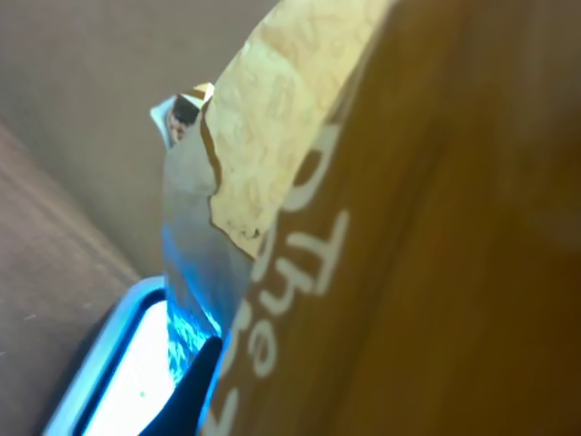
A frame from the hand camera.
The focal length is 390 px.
**Depth estimate for the spot at pixel 99,246, please. I need it in cm.**
29.7

**farther from camera: the spot at pixel 64,118 or the spot at pixel 9,355?**
spot at pixel 64,118

**Which one is less deep in the scene, the spot at pixel 87,229 or the spot at pixel 5,356?**
spot at pixel 5,356

**The spot at pixel 125,414 or the spot at pixel 3,323: which one is farther away from the camera?**
spot at pixel 3,323

